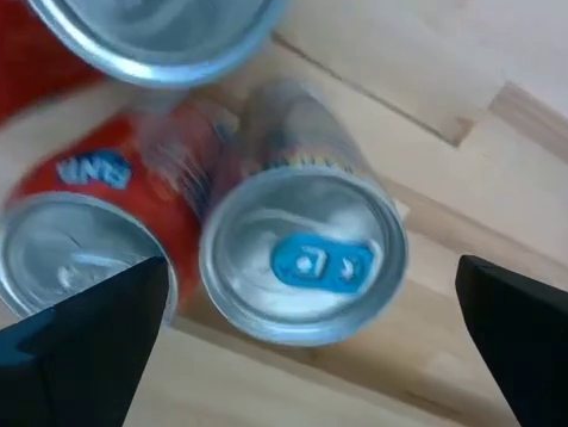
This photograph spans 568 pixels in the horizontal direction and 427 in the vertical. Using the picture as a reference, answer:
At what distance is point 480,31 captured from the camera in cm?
19.8

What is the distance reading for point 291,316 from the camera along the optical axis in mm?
105

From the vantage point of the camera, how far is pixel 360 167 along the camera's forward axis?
0.318ft

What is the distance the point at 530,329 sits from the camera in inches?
3.12

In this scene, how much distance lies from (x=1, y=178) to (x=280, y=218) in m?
0.217

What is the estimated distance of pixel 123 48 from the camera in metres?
0.076

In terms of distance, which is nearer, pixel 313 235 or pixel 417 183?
pixel 313 235

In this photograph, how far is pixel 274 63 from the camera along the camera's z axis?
0.204 m

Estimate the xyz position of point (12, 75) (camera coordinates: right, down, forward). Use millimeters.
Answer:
(-73, -37, 104)

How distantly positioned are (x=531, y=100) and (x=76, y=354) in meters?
0.244

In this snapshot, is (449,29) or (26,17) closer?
(26,17)

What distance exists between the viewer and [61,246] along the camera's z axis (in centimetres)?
10.5

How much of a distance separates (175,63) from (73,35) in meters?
0.019

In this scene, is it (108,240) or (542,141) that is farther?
(542,141)

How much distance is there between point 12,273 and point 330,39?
0.563ft

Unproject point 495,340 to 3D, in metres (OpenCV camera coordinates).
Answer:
(0.049, 0.029, 0.090)

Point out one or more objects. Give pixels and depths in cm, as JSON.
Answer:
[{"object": "blue-tab can", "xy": [303, 257], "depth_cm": 9.7}, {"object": "red can", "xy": [11, 59], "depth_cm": 10.1}, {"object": "orange can", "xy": [82, 242], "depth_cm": 10.5}]

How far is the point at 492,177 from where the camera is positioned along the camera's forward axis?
0.236 m
